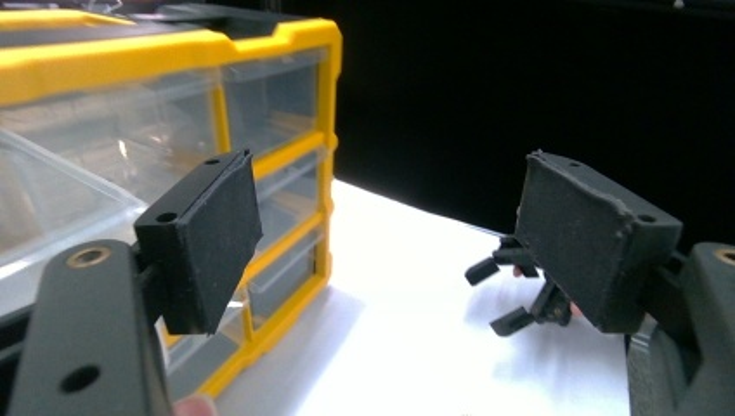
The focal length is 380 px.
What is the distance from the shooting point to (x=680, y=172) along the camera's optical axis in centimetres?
99.2

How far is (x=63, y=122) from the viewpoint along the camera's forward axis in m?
0.174

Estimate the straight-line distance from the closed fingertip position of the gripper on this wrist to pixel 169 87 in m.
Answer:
0.169

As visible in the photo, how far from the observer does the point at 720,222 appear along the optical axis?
0.992 m

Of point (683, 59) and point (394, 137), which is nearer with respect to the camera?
point (683, 59)

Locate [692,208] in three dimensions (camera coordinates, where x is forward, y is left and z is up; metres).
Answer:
(1.005, -0.877, -0.002)

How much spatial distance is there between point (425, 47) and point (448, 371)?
105.8cm

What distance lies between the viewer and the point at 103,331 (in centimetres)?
5.5

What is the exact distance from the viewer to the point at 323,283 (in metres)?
0.476

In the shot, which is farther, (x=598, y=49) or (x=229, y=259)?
(x=598, y=49)

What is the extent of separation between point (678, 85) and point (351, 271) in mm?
996

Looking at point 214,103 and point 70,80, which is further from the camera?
point 214,103

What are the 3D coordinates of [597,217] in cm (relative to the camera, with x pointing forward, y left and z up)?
(8.4, -5.2, -0.2)

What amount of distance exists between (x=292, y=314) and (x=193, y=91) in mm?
275

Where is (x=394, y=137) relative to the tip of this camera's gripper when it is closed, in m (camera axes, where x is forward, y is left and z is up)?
(1.255, -0.093, 0.250)

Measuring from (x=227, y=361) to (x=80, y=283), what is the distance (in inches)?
13.33

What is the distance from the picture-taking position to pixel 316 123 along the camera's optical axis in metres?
0.371

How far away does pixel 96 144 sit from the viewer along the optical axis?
19.3 cm

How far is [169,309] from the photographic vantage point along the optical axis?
0.082 m

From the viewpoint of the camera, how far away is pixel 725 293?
6.1cm

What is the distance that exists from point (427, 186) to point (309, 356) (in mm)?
1029

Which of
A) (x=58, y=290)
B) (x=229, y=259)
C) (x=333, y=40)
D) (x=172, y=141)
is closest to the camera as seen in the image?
(x=58, y=290)

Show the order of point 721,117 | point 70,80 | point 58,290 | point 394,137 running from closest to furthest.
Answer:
1. point 58,290
2. point 70,80
3. point 721,117
4. point 394,137

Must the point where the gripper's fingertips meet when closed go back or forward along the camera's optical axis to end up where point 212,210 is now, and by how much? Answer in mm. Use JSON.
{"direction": "back", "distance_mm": 21}

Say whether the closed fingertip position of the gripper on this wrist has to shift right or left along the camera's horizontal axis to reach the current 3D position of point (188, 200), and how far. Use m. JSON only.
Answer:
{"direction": "left", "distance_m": 0.044}

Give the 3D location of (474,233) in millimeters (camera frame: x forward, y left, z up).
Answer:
(634, -180, -42)

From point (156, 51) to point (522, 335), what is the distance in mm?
461
